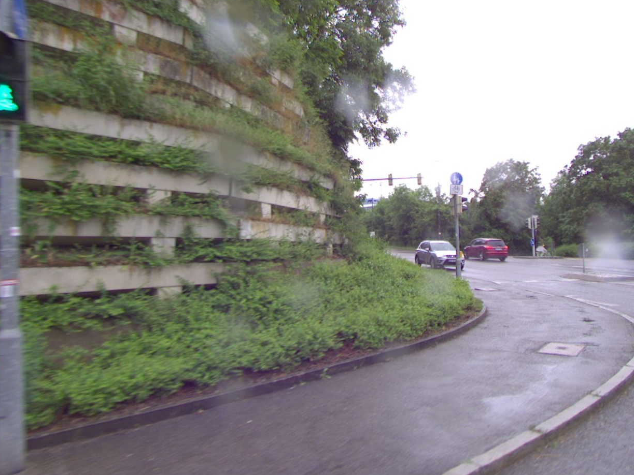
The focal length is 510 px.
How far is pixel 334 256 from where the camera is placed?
402 inches

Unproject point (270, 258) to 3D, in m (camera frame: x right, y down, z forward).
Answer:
(-0.67, 0.29, 7.60)

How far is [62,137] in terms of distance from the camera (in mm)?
5857

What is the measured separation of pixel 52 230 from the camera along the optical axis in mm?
5618

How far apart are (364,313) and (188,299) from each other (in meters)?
2.39

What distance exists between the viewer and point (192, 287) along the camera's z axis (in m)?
6.57

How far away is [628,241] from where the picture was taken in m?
46.3

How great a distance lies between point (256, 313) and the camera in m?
6.49

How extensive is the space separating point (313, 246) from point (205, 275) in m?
2.65

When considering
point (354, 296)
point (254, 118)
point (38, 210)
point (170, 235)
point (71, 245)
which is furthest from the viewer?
point (254, 118)

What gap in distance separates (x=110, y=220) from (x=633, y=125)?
188 feet

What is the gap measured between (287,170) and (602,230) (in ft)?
173

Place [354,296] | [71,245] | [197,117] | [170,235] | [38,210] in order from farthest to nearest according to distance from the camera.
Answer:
[354,296], [197,117], [170,235], [71,245], [38,210]

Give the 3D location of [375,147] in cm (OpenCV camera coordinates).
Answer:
(267, -398, 2346)

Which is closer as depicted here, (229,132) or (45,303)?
(45,303)

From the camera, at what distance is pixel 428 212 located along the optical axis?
58.7 metres

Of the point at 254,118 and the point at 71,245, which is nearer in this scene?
the point at 71,245

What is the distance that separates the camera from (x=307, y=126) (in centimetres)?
1187

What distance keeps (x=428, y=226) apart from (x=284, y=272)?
5277 centimetres

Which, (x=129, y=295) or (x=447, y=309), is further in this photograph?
(x=447, y=309)

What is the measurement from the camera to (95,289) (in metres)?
5.92

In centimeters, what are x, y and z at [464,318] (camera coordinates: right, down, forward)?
(260, 137, 889)

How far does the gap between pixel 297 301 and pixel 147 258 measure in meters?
1.90
